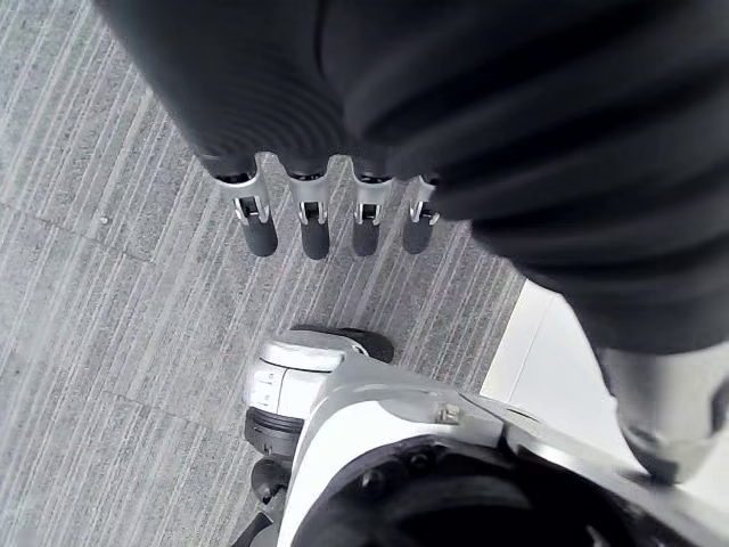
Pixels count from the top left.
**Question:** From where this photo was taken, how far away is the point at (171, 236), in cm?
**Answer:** Approximately 54.3 centimeters.

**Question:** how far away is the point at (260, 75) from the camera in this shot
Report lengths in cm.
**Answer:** It's roughly 6.6 centimeters from the lens.

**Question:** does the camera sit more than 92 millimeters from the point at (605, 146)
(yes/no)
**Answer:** no

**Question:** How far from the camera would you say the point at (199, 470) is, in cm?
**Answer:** Looks like 56.1 centimeters.

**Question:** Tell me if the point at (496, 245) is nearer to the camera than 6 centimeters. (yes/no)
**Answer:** no

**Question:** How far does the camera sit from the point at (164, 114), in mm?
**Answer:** Somewhere near 535 millimeters.

